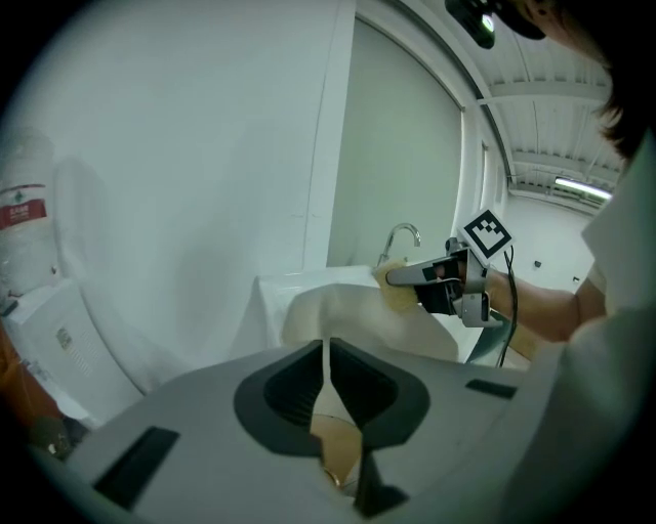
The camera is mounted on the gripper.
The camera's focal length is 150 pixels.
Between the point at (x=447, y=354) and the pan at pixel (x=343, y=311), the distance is 0.248 meters.
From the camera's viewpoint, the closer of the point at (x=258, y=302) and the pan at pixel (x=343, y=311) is the pan at pixel (x=343, y=311).
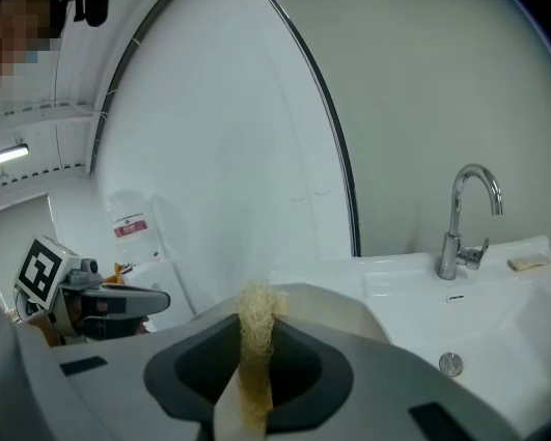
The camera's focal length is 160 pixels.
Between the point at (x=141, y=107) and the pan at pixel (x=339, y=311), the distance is 1.435 meters.
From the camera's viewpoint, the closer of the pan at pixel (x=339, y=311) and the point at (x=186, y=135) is the pan at pixel (x=339, y=311).
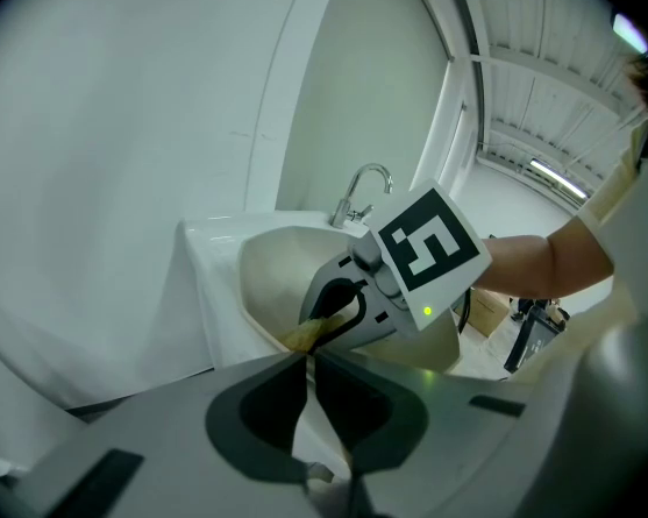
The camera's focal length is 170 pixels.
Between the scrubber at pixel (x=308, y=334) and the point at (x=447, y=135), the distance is 2.093 meters.
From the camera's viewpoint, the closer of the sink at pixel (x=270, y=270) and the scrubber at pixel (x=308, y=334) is the scrubber.
